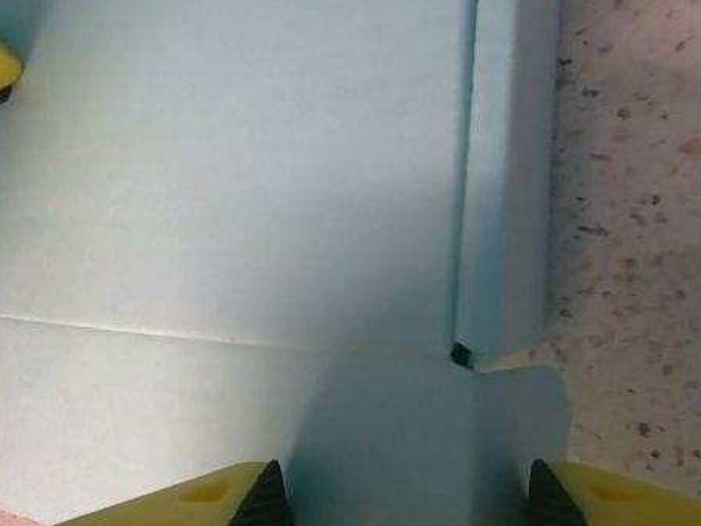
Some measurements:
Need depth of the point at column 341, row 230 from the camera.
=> The camera is 9.8 cm from the point at column 341, row 230.
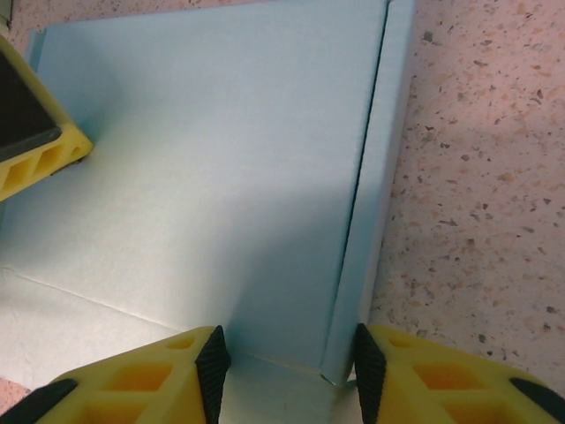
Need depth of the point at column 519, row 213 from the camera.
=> The camera is 10.8 cm from the point at column 519, row 213.
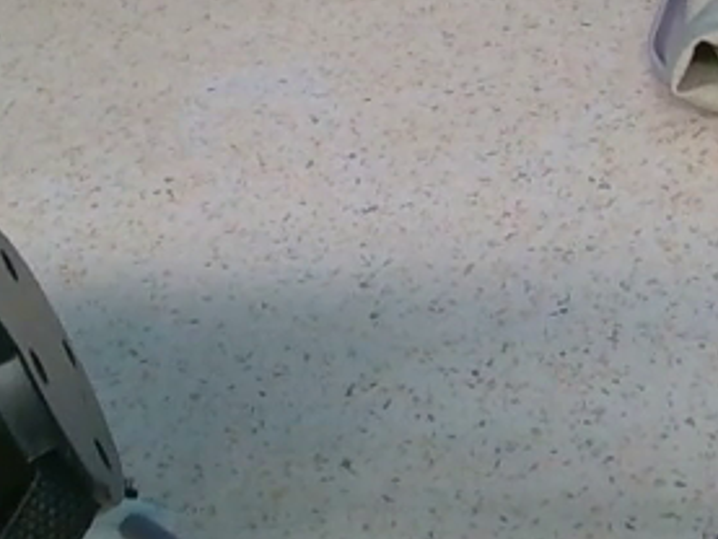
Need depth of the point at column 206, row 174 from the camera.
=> The camera is 49.4 cm from the point at column 206, row 174.
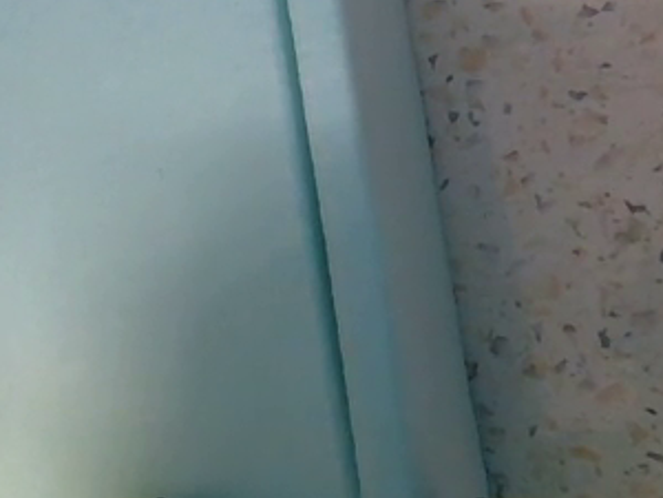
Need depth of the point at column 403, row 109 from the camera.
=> The camera is 11.7 cm from the point at column 403, row 109.
